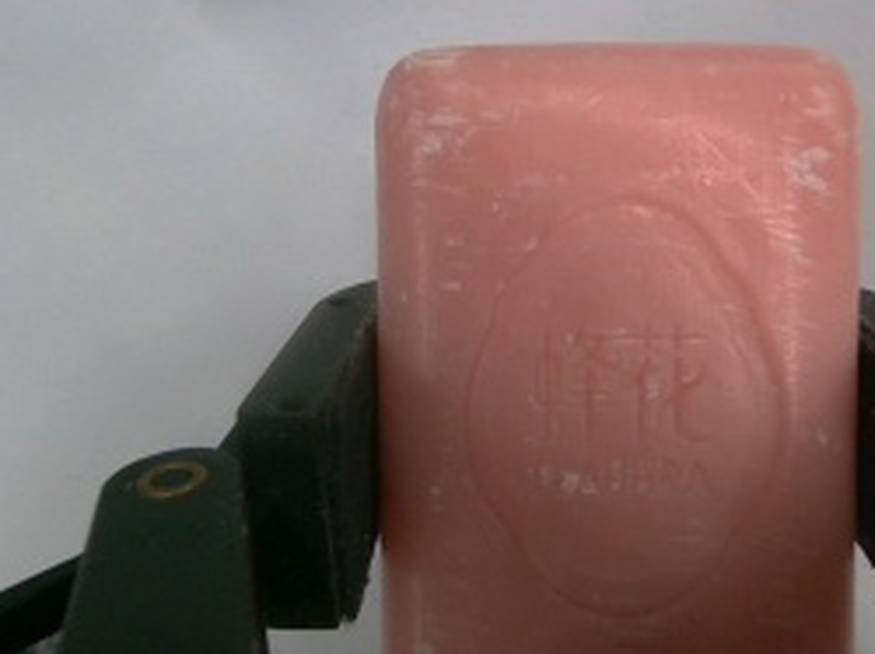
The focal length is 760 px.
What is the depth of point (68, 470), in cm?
13.8
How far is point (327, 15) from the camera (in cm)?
14.3
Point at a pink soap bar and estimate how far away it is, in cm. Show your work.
Position in the image: (617, 183)
Edge pixels: (379, 382), (852, 382)
Size in the image = 852 - 379 = 473 px
Physical size ~ 5.0 cm
Depth = focal length * physical size / size in the image = 760 * 5.0 / 473 = 8.0 cm
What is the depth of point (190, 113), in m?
0.14
